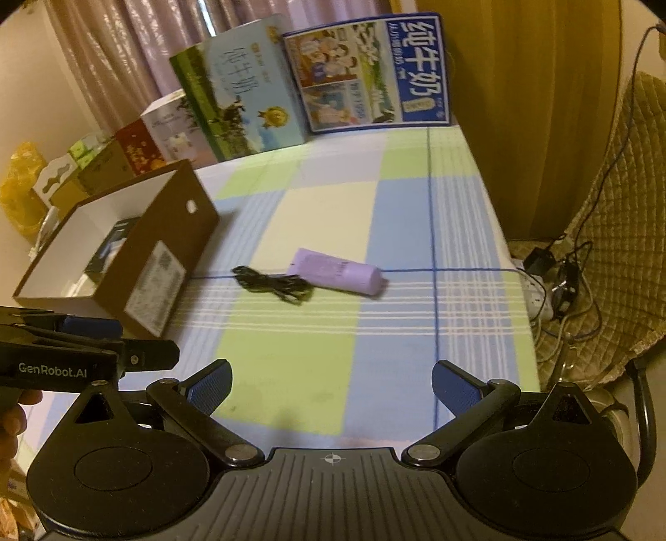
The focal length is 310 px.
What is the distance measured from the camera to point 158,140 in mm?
561

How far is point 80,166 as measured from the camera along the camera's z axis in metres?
1.117

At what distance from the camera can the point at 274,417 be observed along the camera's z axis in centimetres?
25.3

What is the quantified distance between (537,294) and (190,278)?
644 millimetres

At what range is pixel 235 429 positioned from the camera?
251 millimetres

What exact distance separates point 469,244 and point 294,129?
15.89 inches

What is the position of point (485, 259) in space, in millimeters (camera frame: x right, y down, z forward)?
(163, -30, 305)

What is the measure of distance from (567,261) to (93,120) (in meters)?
2.418

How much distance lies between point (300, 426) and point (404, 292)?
162 millimetres

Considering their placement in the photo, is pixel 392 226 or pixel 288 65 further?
pixel 288 65

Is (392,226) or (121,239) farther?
(121,239)

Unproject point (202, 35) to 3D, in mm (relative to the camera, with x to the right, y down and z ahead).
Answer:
(-619, -1184, 1008)

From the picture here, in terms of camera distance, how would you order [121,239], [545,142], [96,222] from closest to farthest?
[121,239] → [96,222] → [545,142]

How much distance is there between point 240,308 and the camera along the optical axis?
0.342 m

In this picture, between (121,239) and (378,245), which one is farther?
(121,239)

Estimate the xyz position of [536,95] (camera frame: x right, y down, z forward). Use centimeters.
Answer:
(44.5, -42.1, 47.7)

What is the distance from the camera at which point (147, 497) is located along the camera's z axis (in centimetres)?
3.8

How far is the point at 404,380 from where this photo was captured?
24.9 cm

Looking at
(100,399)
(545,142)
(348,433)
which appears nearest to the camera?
(100,399)

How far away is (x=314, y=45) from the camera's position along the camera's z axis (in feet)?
1.400

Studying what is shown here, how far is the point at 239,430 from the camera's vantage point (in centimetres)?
25.0

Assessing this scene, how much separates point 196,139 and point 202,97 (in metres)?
0.104

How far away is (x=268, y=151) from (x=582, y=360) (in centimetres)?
78.5
